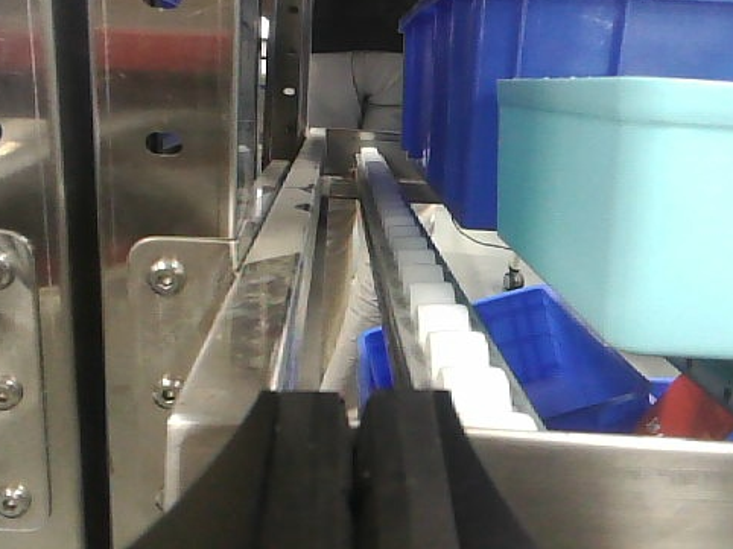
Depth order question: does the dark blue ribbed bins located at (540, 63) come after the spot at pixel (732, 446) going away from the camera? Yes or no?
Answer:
Yes
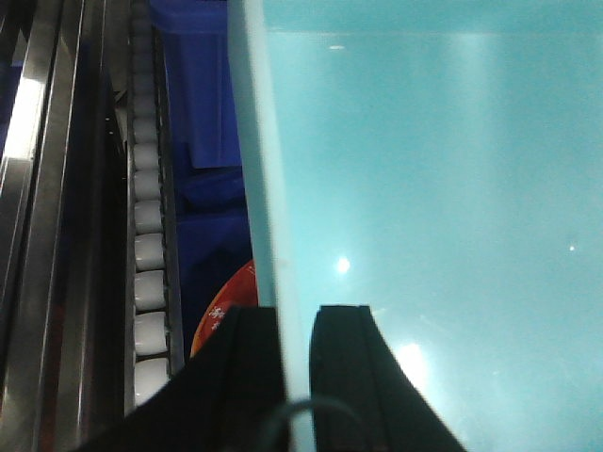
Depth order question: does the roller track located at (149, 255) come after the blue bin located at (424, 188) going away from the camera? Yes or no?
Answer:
Yes
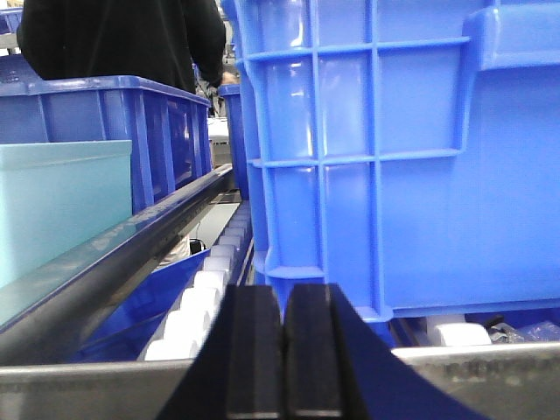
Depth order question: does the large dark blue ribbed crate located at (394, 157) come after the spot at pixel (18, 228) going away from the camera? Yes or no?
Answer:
No
